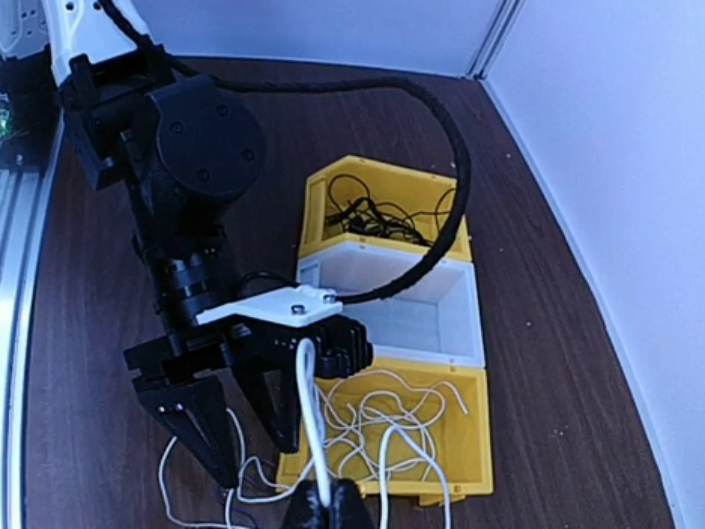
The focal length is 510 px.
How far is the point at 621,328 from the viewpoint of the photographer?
2.166 ft

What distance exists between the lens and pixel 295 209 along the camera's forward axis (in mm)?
611

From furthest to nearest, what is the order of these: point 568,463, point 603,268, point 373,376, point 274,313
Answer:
1. point 603,268
2. point 568,463
3. point 373,376
4. point 274,313

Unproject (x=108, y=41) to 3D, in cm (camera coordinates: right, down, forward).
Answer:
(-14.9, -13.6, 26.7)

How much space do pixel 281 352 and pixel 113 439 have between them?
260 millimetres

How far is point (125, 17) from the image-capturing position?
0.27 m

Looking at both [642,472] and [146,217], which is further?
[642,472]

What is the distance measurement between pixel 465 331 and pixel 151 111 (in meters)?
0.37

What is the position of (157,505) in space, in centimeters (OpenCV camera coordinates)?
(-16.6, 21.4, 39.0)

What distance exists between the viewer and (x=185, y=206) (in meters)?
0.24

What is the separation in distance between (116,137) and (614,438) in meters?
0.62

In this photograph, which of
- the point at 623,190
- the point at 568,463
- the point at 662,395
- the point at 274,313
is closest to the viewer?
the point at 274,313

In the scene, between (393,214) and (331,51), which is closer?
(393,214)

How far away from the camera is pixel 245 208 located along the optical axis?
1.944ft

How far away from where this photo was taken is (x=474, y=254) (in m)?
0.65

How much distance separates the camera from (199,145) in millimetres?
231

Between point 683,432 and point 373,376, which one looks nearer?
point 373,376

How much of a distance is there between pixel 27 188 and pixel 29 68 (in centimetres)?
14.4

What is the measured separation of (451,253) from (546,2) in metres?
0.53

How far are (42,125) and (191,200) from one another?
0.47 m

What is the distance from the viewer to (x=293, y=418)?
0.33 metres

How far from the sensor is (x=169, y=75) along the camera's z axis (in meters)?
0.29

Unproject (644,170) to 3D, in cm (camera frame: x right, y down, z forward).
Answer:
(39.9, -12.1, 61.0)
